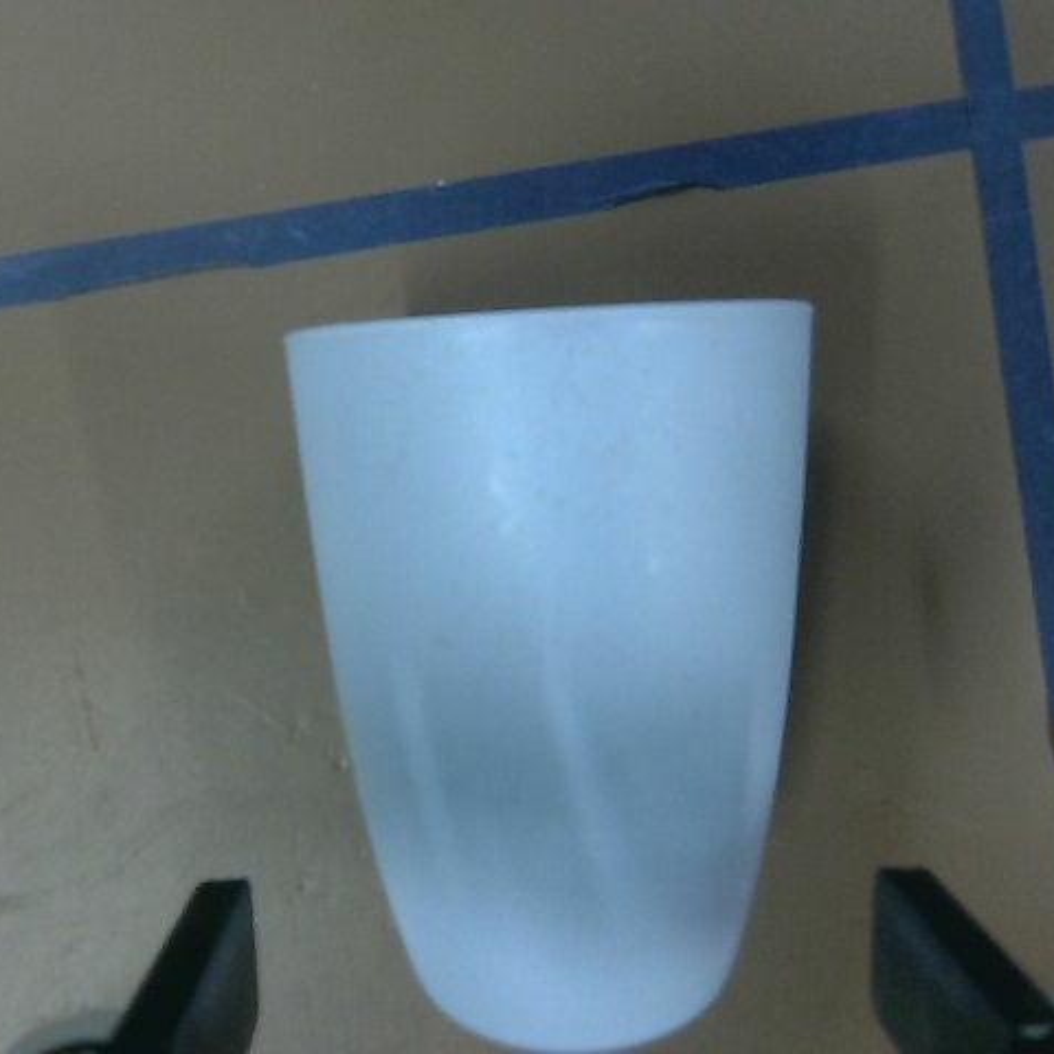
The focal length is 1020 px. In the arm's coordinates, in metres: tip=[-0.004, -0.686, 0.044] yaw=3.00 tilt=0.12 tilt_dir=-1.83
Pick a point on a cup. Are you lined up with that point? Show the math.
Cup: pixel (556, 495)
Where the gripper would land: (556, 894)
Gap right in the picture ≈ -0.001 m
Gap up in the picture ≈ 0.062 m
Picture right, in the arm's axes = (cos(yaw), sin(yaw)) = (cos(3.00), sin(3.00)) = (-0.990, 0.141)
Picture up, in the arm's axes = (-sin(yaw), cos(yaw)) = (-0.141, -0.990)
Move = gap right * picture right + gap up * picture up = -0.001 * (-0.990, 0.141) + 0.062 * (-0.141, -0.990) = (-0.008, -0.062) m
Target = tip + move = (-0.004, -0.686) + (-0.008, -0.062) = (-0.012, -0.748) m
Distance to move = sqrt((-0.008)^2 + (-0.062)^2) = 0.063 m
Lined up (within 0.02 m)? 0.063 >= 0.02, so no
